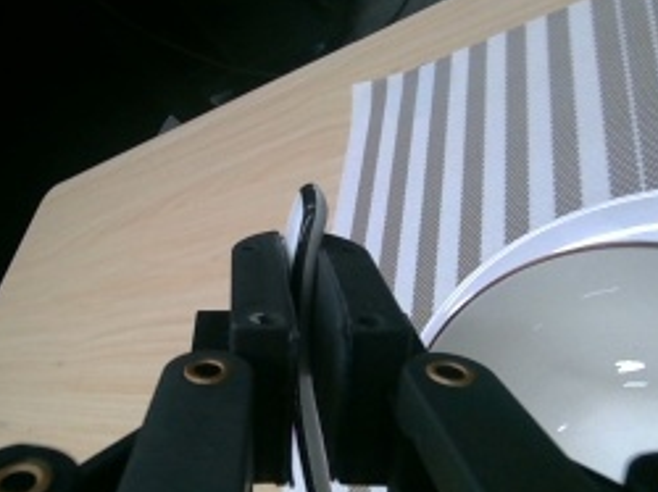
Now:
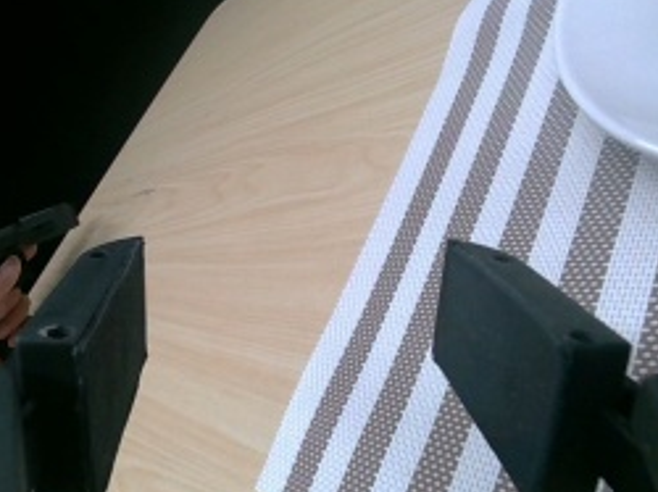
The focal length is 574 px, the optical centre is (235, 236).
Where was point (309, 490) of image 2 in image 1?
out of view
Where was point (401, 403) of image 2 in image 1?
out of view
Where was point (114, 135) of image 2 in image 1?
out of view
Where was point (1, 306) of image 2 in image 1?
out of view
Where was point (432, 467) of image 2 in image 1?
out of view
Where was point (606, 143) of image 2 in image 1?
out of view
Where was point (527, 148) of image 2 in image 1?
out of view
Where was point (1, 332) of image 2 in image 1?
out of view
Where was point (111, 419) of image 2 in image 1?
on the gripper
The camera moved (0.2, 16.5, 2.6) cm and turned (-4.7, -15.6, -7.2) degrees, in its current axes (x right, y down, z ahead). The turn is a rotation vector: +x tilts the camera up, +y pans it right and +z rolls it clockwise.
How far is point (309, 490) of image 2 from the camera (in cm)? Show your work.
In image 1: out of view, so can't triangulate
Estimated depth ≈ 18.1 cm
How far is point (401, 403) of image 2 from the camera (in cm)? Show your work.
In image 1: out of view, so can't triangulate
Estimated depth ≈ 17.4 cm
